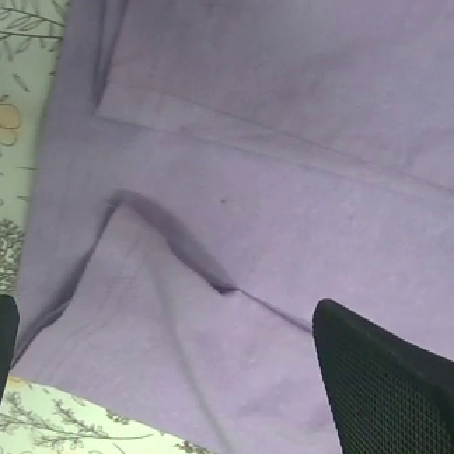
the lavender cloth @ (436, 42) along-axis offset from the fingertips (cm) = 7.9
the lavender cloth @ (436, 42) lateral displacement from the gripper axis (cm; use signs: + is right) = 8.7
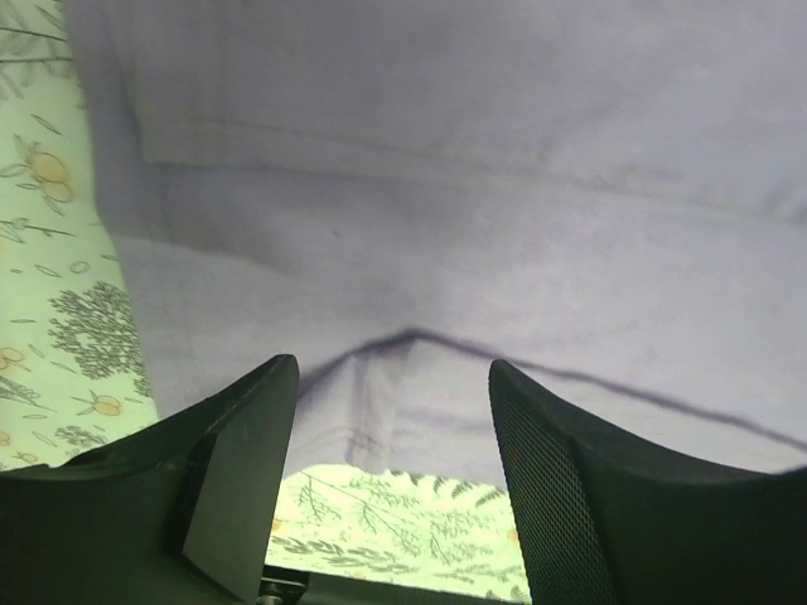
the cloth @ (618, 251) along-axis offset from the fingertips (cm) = 3.7
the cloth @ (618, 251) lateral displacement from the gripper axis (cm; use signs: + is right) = 7.6
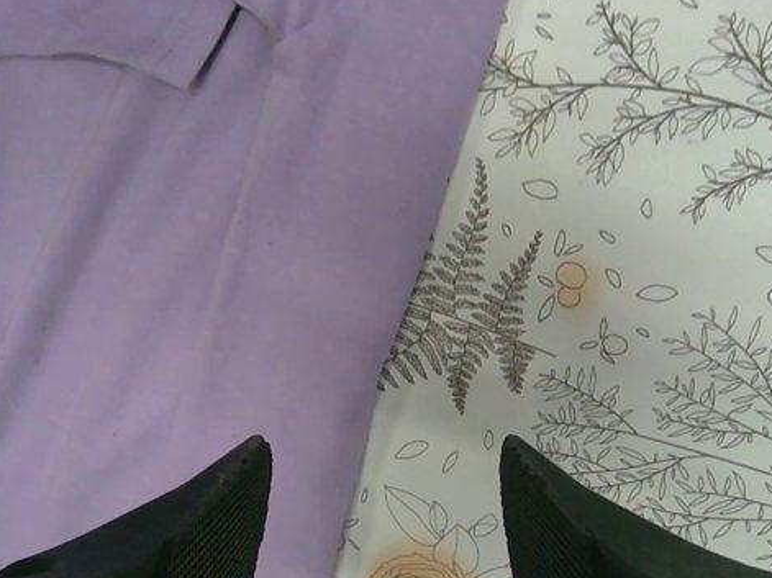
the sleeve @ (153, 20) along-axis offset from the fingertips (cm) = 14.3
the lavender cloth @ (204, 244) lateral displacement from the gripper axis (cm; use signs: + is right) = -6.3
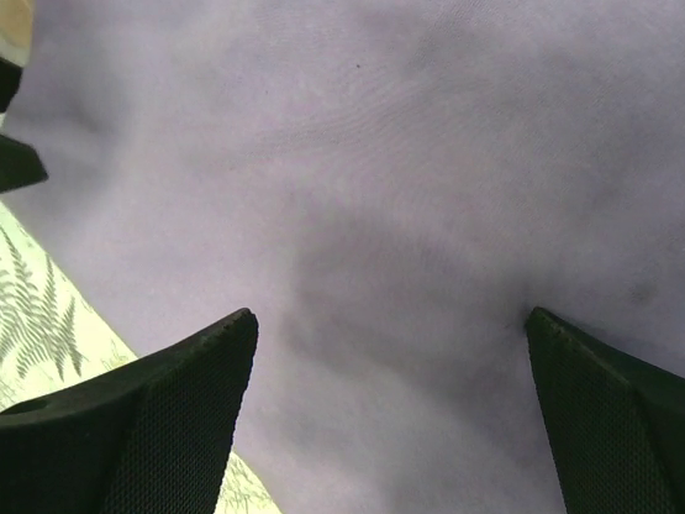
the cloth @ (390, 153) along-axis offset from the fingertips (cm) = 4.1
